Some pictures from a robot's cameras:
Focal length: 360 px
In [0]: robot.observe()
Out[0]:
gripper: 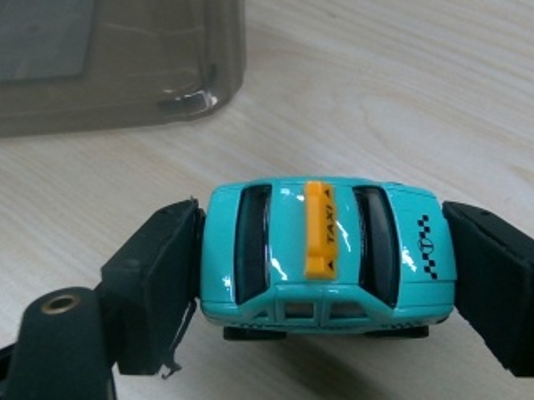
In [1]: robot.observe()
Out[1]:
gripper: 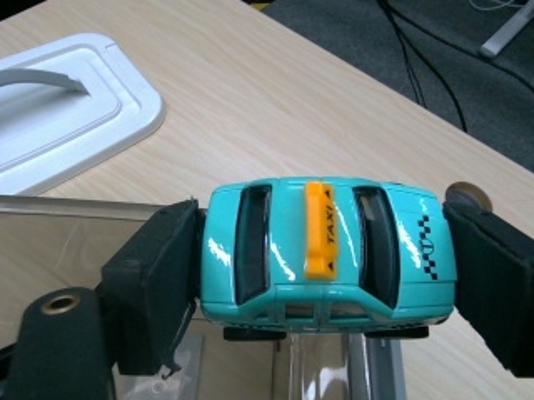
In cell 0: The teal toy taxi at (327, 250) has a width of 1.4 in.
